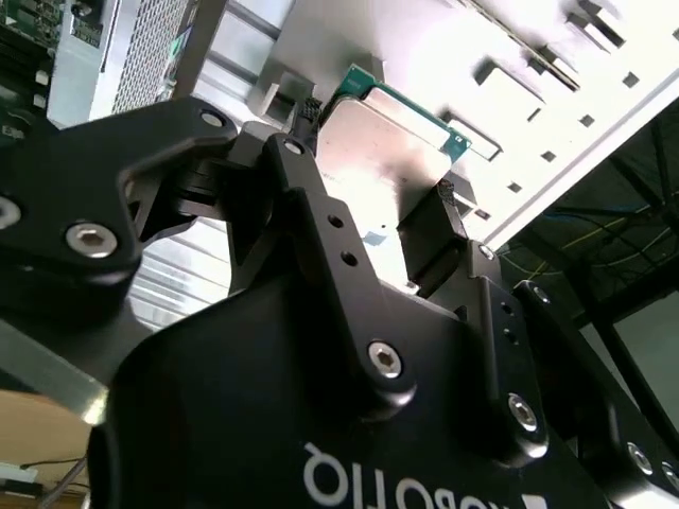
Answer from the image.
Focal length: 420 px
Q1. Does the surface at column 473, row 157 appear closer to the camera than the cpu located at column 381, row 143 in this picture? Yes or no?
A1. no

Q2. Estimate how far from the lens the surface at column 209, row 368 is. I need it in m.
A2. The surface at column 209, row 368 has a depth from the camera of 0.062 metres.

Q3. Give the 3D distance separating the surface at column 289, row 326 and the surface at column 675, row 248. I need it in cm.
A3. From the surface at column 289, row 326 to the surface at column 675, row 248 it is 190.8 centimetres.

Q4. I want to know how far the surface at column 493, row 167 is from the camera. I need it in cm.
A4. Measured from the camera, the surface at column 493, row 167 is 38.4 centimetres away.

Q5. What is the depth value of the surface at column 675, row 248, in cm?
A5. The surface at column 675, row 248 is at a depth of 152.0 centimetres.

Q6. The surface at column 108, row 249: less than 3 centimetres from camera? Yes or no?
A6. no

